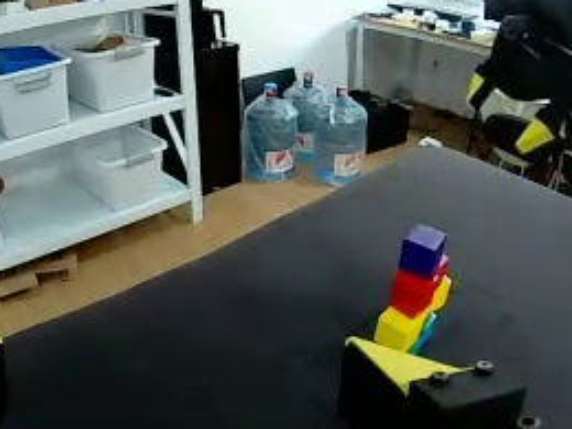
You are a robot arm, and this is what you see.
| the point at (x=170, y=262) camera distance | 1.67 meters |
| 3D dist the point at (x=408, y=366) to the point at (x=194, y=361) | 0.37 meters |
| the point at (x=408, y=366) distance to camera | 0.10 meters |
| the point at (x=170, y=262) ↔ the point at (x=31, y=42) distance | 1.01 meters |
